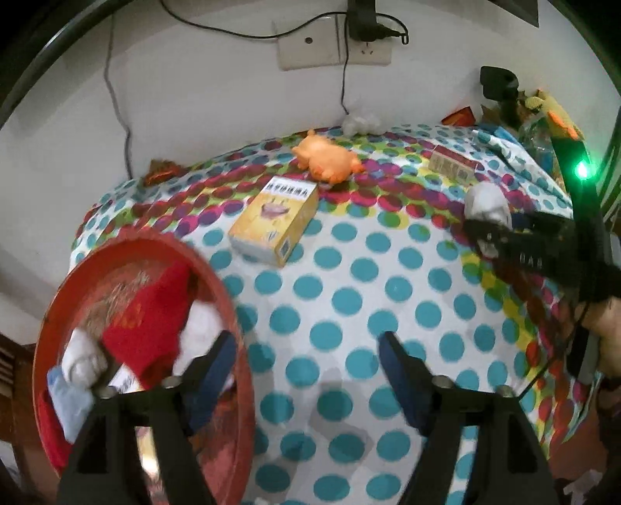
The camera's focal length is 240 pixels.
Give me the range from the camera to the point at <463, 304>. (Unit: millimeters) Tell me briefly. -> The point at <463, 304> sits 168 millimeters from the camera.
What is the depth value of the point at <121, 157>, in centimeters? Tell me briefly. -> The point at <121, 157> is at a depth of 27.4 centimeters.
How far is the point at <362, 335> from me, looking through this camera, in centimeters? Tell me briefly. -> In this image, the depth of the point at <362, 335> is roughly 16.8 centimeters.
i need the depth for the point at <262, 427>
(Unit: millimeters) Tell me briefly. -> The estimated depth of the point at <262, 427> from the camera is 137 millimeters.
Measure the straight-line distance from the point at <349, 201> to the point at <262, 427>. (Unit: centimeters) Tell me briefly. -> From the point at <349, 201> to the point at <262, 427> it is 22.2 centimeters.
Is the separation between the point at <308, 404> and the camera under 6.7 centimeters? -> No
